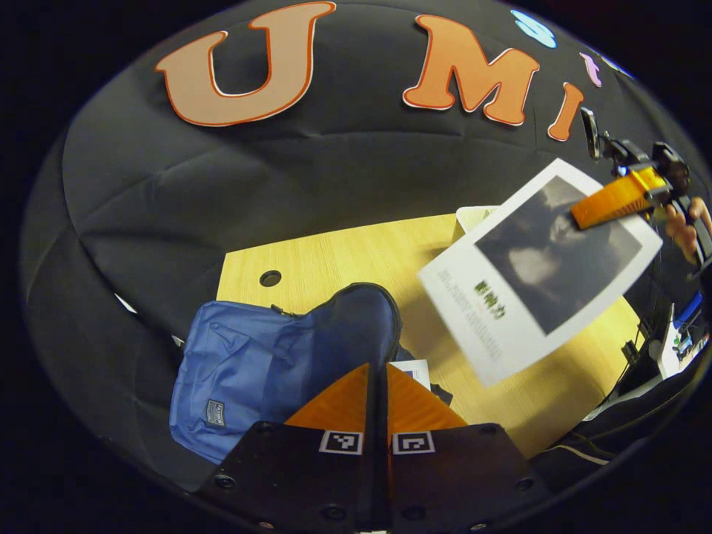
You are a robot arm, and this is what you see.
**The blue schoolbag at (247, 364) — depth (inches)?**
11.5 inches

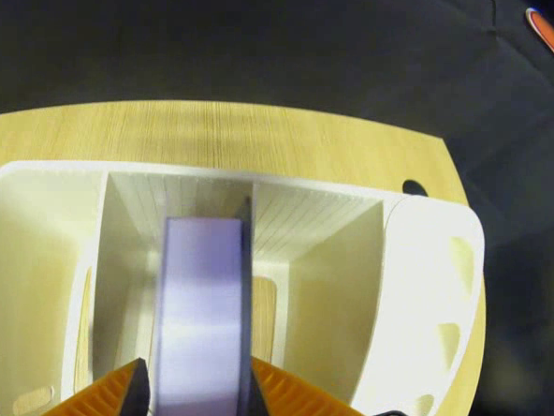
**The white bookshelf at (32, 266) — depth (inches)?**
7.4 inches

